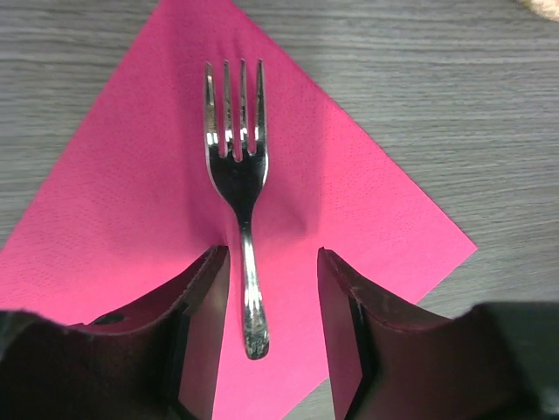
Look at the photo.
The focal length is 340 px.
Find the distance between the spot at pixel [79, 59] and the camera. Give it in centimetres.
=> About 10.4cm.
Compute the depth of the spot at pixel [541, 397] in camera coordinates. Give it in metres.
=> About 0.030m.
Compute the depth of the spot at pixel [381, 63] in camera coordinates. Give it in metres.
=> About 0.128m.
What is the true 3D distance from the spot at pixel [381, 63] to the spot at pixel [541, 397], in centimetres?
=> About 12.3cm.
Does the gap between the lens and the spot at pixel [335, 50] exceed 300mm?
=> No.
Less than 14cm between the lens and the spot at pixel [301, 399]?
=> No.
